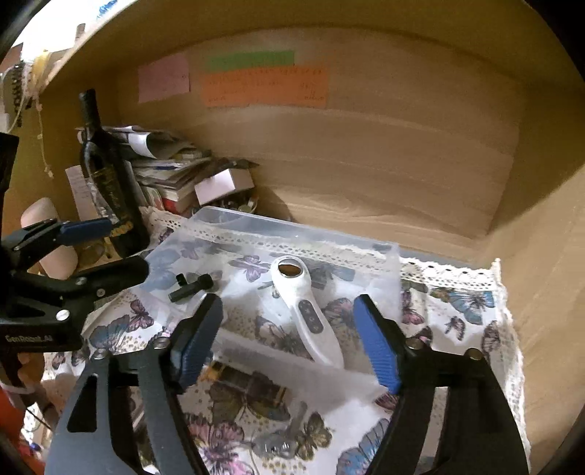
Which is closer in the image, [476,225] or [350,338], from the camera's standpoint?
[350,338]

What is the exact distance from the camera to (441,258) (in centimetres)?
30.2

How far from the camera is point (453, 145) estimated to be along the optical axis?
9.38 inches

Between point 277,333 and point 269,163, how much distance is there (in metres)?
0.26

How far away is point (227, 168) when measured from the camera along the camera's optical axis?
0.32m

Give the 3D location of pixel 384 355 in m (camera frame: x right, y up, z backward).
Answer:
(0.038, -0.045, -0.075)

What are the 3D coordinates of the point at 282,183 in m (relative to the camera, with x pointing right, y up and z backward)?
(-0.008, 0.098, -0.372)

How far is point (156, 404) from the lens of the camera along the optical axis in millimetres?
45

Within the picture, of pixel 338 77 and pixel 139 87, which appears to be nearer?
pixel 338 77

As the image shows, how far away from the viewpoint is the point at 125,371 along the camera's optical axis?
0.188ft

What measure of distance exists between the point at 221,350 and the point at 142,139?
297 millimetres

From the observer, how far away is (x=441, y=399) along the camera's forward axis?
14.8 cm

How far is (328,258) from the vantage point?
0.32 metres

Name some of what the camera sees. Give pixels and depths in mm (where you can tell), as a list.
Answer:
- wine bottle [106,175]: 238 mm
- dark battery-like cylinder [249,382]: 176 mm
- clear plastic bin [393,267]
- small black adapter [192,287]: 259 mm
- butterfly tablecloth [468,303]: 236 mm

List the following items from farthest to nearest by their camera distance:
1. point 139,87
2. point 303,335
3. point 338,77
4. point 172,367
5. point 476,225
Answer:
1. point 139,87
2. point 476,225
3. point 338,77
4. point 303,335
5. point 172,367

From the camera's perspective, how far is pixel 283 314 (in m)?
0.25

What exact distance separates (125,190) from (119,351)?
0.24 m

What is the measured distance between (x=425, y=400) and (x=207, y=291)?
0.872 feet
